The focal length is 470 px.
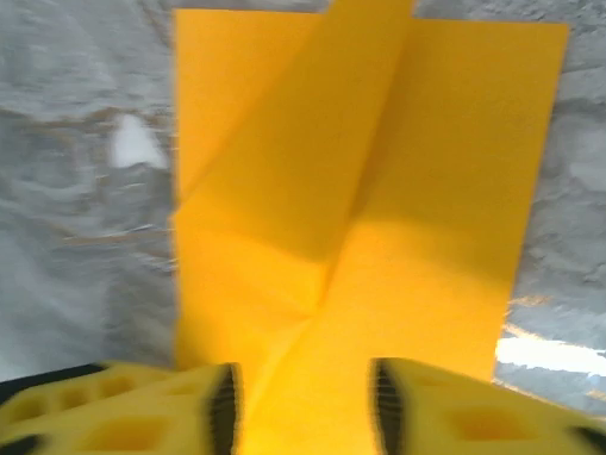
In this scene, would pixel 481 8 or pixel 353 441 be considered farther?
pixel 353 441

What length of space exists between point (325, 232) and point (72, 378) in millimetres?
97

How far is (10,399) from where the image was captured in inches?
5.53

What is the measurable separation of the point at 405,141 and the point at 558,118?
3.4 cm

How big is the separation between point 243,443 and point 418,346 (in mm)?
75

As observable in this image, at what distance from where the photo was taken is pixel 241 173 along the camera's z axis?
0.134m

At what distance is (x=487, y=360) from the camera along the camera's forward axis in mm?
123

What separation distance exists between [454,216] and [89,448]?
0.295ft

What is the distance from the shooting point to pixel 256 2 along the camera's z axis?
11.8 cm

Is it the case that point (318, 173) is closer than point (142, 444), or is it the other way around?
point (142, 444)

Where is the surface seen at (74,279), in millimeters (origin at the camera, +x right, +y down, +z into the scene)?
(-87, 20, 177)

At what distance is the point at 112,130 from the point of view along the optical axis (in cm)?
14.9

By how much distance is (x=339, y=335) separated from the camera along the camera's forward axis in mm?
137

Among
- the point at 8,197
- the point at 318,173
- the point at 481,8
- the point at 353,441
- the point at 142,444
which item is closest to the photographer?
the point at 142,444

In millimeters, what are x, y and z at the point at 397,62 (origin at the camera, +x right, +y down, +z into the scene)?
(23, -40, 109)

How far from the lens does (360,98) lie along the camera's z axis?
115 millimetres

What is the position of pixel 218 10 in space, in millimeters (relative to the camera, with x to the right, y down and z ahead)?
(-23, -59, 123)

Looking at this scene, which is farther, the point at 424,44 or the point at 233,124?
the point at 233,124

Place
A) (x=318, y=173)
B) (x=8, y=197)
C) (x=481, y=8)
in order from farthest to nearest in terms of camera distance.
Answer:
(x=8, y=197)
(x=318, y=173)
(x=481, y=8)

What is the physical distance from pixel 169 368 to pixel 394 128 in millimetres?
118

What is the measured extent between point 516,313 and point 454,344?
0.018 meters

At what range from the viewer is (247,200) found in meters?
0.135

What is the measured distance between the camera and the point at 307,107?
0.121 metres
